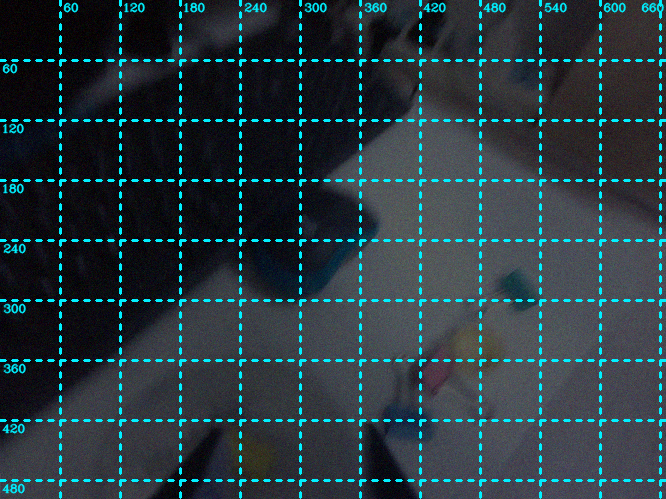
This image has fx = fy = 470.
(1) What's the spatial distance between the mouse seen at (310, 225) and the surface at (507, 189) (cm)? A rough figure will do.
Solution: 19 cm
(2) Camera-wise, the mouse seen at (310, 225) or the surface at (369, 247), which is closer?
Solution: the mouse seen at (310, 225)
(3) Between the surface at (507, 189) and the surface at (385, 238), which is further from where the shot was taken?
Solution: the surface at (507, 189)
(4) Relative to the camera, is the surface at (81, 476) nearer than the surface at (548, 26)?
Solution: yes
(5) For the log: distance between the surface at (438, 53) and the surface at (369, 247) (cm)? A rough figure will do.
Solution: 32 cm
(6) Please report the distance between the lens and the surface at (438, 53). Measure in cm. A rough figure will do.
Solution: 54 cm
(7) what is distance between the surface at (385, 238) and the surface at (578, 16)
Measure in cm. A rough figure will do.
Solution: 41 cm
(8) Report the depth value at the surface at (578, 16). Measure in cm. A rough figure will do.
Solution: 55 cm
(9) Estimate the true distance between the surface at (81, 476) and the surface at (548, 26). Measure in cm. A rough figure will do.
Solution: 63 cm
